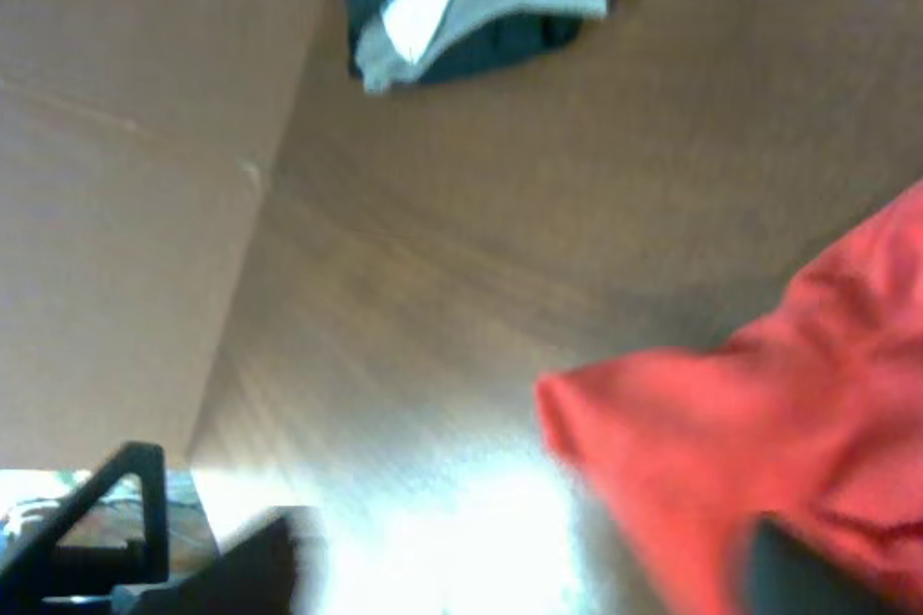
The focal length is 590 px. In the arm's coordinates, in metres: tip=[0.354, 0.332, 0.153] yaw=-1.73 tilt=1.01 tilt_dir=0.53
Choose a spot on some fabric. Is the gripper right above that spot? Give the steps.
Fabric: at (889, 417)
Where the gripper would land: (844, 517)
Offset right in the image ≈ 0.017 m
Offset up in the image ≈ 0.033 m
Image right, in the arm's axes = (cos(yaw), sin(yaw)) = (cos(-1.73), sin(-1.73)) = (-0.159, -0.987)
Image up, in the arm's axes = (-sin(yaw), cos(yaw)) = (0.987, -0.159)
Move = offset right × image right + offset up × image up = 0.017 × (-0.159, -0.987) + 0.033 × (0.987, -0.159) = (0.030, -0.022) m
Goal = tip + move = (0.354, 0.332) + (0.030, -0.022) = (0.384, 0.310) m
Length of the move = √(0.030² + (-0.022)²) = 0.037 m
Lined up (within 0.02 m)? 0.037 ≥ 0.02, so no
